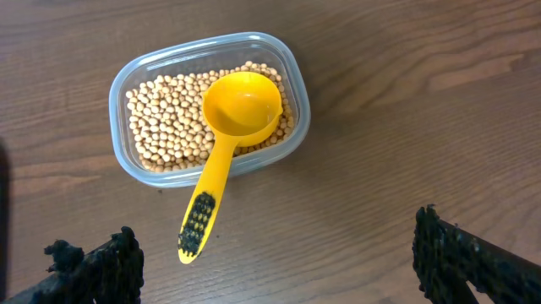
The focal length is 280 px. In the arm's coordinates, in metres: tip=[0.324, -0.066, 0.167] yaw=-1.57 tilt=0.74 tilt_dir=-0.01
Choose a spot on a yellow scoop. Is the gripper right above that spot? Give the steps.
Yellow scoop: pixel (241, 98)
Where the gripper would land: (267, 244)
Gap right in the image ≈ -0.024 m
Gap up in the image ≈ 0.124 m
Image right, in the arm's axes = (cos(yaw), sin(yaw)) = (cos(-1.57), sin(-1.57)) = (0.001, -1.000)
Image up, in the arm's axes = (-sin(yaw), cos(yaw)) = (1.000, 0.001)
Move = gap right × image right + gap up × image up = -0.024 × (0.001, -1.000) + 0.124 × (1.000, 0.001) = (0.124, 0.024) m
Goal = tip + move = (0.324, -0.066) + (0.124, 0.024) = (0.448, -0.042) m
Distance to move = √(0.124² + 0.024²) = 0.126 m
Lined up (within 0.02 m)? 0.126 ≥ 0.02, so no
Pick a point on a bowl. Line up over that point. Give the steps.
Bowl: pixel (218, 53)
Where the gripper would land: (267, 244)
Gap right in the image ≈ -0.045 m
Gap up in the image ≈ 0.163 m
Image right, in the arm's axes = (cos(yaw), sin(yaw)) = (cos(-1.57), sin(-1.57)) = (0.001, -1.000)
Image up, in the arm's axes = (-sin(yaw), cos(yaw)) = (1.000, 0.001)
Move = gap right × image right + gap up × image up = -0.045 × (0.001, -1.000) + 0.163 × (1.000, 0.001) = (0.163, 0.045) m
Goal = tip + move = (0.324, -0.066) + (0.163, 0.045) = (0.487, -0.021) m
Distance to move = √(0.163² + 0.045²) = 0.169 m
Lined up already (within 0.02 m)? 0.169 ≥ 0.02, so no
